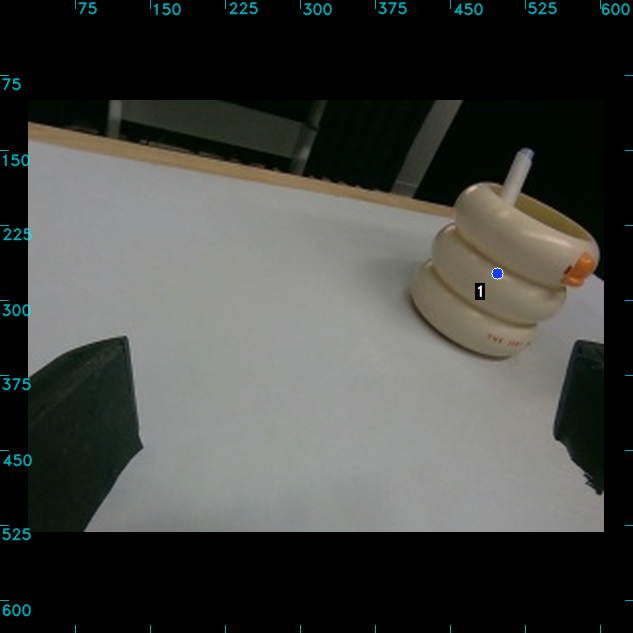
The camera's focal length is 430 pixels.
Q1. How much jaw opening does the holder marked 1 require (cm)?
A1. Roughly 9.7cm.

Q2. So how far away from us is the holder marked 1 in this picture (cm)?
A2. I'd say 28.0cm.

